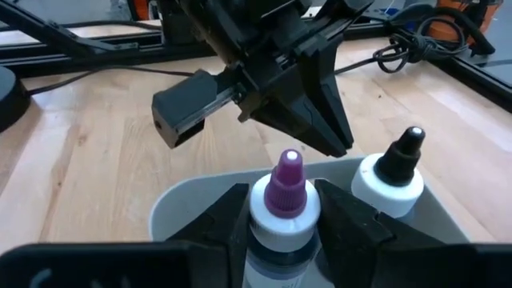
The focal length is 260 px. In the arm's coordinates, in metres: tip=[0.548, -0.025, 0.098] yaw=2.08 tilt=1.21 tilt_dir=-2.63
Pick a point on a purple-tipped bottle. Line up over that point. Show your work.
Purple-tipped bottle: at (286, 199)
Spot straight below the gripper: (275, 281)
Offset right in the picture ≈ 0.000 m
Offset up in the picture ≈ -0.016 m (as if seen from straight overhead; perspective puts the point's pixel above the landing spot)
Picture right, in the arm's axes = (cos(yaw), sin(yaw)) = (cos(2.08), sin(2.08)) = (-0.487, 0.873)
Picture up, in the arm's axes = (-sin(yaw), cos(yaw)) = (-0.873, -0.487)
Move = offset right · picture right + offset up · picture up = 0.000 · (-0.487, 0.873) + (-0.016) · (-0.873, -0.487) = (0.014, 0.008) m
New position = tip + move = (0.548, -0.025) + (0.014, 0.008) = (0.562, -0.017) m
Distance to move = √(0.014² + 0.008²) = 0.016 m
Already lined up (within 0.02 m)? 0.016 < 0.02, so yes
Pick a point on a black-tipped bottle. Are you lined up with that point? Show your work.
Black-tipped bottle: at (390, 178)
Spot straight below the gripper: (275, 281)
Offset right in the picture ≈ 0.046 m
Offset up in the picture ≈ 0.002 m
Picture right, in the arm's axes = (cos(yaw), sin(yaw)) = (cos(2.08), sin(2.08)) = (-0.487, 0.873)
Picture up, in the arm's axes = (-sin(yaw), cos(yaw)) = (-0.873, -0.487)
Move = offset right · picture right + offset up · picture up = 0.046 · (-0.487, 0.873) + 0.002 · (-0.873, -0.487) = (-0.024, 0.039) m
New position = tip + move = (0.548, -0.025) + (-0.024, 0.039) = (0.524, 0.014) m
Distance to move = √((-0.024)² + 0.039²) = 0.046 m
Lined up (within 0.02 m)? 0.046 ≥ 0.02, so no
